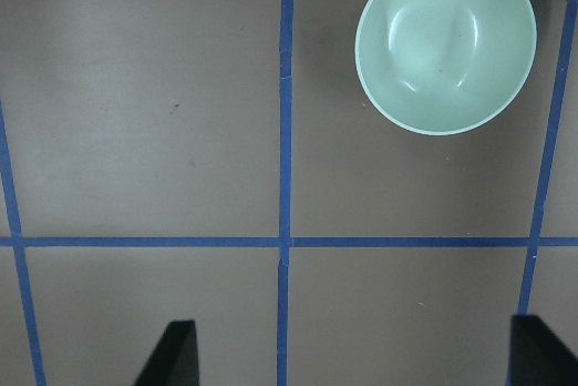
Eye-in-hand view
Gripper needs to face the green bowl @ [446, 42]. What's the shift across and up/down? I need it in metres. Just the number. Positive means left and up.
-0.100, 0.111
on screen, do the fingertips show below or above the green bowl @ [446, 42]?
below
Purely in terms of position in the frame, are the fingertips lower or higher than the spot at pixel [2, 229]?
lower
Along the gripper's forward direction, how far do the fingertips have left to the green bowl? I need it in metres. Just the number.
0.287
